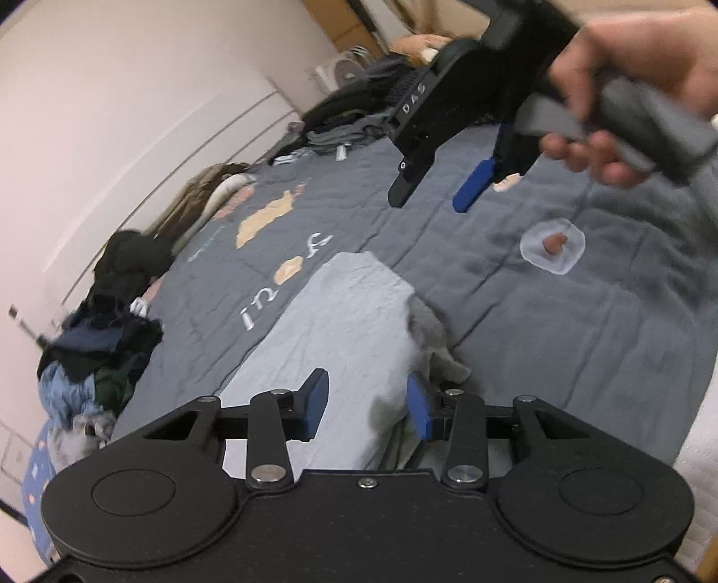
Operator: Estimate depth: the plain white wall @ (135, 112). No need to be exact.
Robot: 127 cm.
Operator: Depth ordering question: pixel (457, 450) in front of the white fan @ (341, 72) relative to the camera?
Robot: Yep.
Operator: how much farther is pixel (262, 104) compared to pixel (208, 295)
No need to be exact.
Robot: 95 cm.
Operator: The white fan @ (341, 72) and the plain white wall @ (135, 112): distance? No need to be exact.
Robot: 116 cm.
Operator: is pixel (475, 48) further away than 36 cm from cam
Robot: Nope.
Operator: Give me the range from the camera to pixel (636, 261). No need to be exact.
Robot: 20 cm.
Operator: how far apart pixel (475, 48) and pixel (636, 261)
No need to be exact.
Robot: 20 cm.
